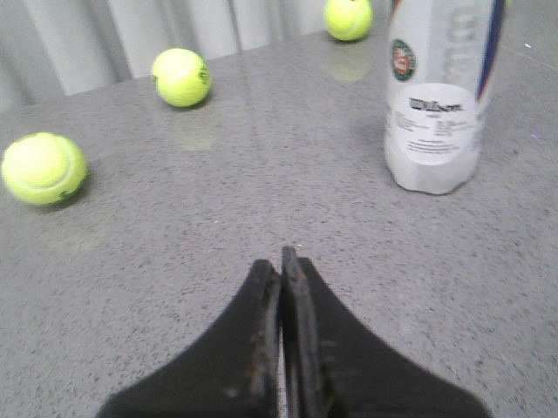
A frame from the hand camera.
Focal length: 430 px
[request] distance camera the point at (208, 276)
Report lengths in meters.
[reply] Depth: 0.311 m.
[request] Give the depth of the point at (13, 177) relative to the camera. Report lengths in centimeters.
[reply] 35.5 cm, roughly.
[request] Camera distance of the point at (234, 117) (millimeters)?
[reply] Roughly 481 mm.
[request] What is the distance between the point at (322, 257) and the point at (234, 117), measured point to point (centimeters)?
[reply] About 22.9 cm.
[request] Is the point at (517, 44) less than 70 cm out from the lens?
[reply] yes
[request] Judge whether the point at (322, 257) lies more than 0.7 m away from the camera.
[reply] no
